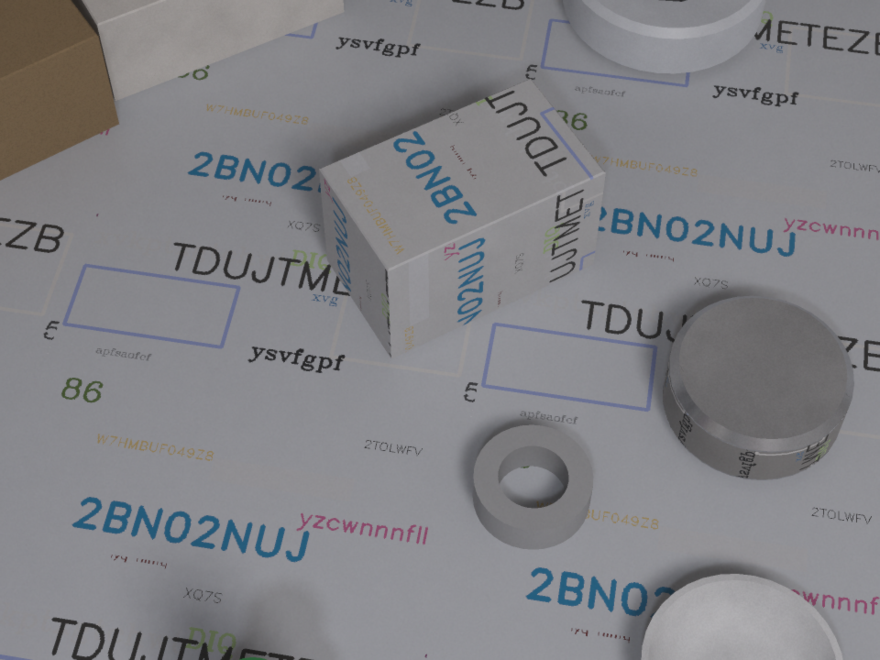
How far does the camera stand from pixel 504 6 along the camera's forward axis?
3.080 feet

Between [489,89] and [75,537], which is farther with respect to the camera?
[489,89]

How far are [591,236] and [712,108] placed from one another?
13.1 centimetres

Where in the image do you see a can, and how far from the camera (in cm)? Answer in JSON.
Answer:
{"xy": [757, 387], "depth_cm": 75.8}

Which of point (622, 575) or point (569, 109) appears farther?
point (569, 109)

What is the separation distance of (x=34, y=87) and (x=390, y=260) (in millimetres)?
220

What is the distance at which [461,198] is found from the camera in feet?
2.52

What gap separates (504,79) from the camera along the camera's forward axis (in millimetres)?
908

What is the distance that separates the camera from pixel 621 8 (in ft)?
2.92

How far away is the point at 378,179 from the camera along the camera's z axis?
30.49 inches

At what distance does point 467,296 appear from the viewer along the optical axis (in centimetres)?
79.8

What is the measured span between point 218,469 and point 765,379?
25.6 cm

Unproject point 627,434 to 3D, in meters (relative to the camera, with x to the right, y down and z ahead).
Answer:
(0.088, 0.050, 0.784)

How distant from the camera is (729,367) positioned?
764 millimetres

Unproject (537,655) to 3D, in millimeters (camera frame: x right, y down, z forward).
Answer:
(42, 142, 723)

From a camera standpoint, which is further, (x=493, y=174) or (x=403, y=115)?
(x=403, y=115)

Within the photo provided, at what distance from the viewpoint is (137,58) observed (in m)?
0.88

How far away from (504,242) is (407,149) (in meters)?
0.06
